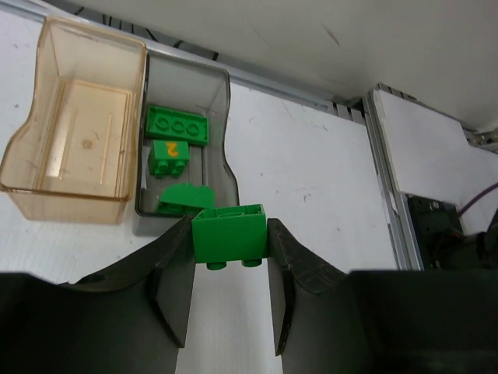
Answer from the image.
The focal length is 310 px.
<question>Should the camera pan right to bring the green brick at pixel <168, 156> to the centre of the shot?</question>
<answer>no</answer>
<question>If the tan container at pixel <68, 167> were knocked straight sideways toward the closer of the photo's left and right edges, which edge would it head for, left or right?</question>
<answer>left</answer>
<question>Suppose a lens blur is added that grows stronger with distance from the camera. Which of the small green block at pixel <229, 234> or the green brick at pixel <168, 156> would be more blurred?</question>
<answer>the green brick</answer>
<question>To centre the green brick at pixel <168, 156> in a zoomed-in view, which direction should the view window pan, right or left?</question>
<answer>left</answer>
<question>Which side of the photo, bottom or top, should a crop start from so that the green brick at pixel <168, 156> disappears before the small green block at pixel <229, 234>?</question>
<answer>top</answer>
